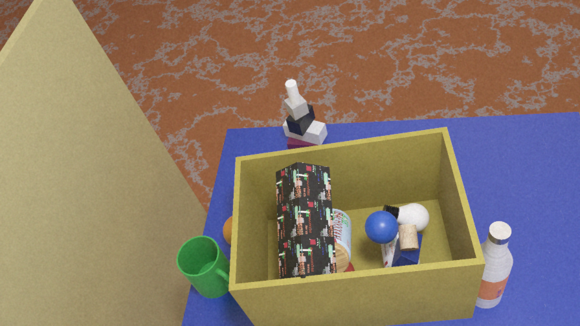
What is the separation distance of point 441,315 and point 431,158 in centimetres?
27.9

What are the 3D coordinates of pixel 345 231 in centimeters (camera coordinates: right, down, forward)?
(10.0, 12.1, 89.6)

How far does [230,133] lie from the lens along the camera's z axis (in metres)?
1.272

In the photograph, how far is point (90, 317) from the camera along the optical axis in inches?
41.26

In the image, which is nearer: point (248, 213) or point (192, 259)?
point (248, 213)

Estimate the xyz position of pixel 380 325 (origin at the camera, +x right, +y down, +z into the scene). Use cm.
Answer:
(16.3, 29.4, 91.0)

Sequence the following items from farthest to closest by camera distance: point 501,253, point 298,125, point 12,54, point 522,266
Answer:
1. point 298,125
2. point 522,266
3. point 12,54
4. point 501,253

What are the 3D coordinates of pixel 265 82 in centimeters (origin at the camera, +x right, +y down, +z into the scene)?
(-11.9, -39.5, 247.3)

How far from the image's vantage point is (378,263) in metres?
0.982

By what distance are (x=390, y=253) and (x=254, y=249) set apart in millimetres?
251

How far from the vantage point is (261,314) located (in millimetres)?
854

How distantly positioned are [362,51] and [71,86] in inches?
67.17

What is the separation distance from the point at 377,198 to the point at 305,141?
0.232m

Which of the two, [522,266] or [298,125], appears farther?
[298,125]

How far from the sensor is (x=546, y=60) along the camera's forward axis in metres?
2.202

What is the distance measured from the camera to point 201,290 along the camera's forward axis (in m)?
0.985

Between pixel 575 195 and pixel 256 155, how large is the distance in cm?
63.0

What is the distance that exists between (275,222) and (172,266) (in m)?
0.477

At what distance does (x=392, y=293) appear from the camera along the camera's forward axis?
0.795 meters

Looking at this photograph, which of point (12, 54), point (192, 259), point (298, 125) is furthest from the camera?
point (298, 125)

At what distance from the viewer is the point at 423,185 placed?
1.001 meters

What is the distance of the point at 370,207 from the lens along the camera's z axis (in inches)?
41.71
